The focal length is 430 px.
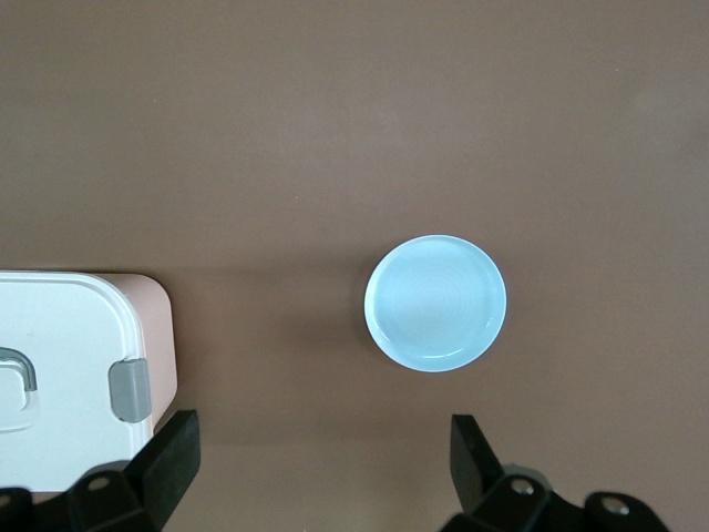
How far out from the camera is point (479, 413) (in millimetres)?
606

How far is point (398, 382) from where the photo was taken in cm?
59.8

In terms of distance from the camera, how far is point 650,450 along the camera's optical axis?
61.3 centimetres

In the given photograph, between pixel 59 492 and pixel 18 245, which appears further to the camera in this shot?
pixel 18 245

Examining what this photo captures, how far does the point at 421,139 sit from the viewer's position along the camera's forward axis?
0.539 meters

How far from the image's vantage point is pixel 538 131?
1.759 ft

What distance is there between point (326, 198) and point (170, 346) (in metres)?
0.279

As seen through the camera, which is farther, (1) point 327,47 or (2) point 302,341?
(2) point 302,341

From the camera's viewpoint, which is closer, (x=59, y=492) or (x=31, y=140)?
(x=59, y=492)

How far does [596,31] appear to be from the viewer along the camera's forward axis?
1.690 ft

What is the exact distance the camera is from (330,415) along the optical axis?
1.994 ft

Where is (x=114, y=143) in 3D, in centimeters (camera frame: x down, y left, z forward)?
(-15.8, 30.9, 54.2)

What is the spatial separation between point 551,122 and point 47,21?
63.2 centimetres

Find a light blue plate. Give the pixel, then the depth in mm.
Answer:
[437, 302], 577 mm

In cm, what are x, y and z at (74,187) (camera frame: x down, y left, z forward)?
(-10.4, 36.7, 55.2)

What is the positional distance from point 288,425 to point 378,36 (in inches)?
20.85

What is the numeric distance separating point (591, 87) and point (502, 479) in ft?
1.839

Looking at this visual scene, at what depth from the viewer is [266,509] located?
0.637 metres

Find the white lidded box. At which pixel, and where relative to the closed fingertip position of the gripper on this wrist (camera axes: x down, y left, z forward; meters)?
(67,366), offset (0.040, 0.282, 0.265)
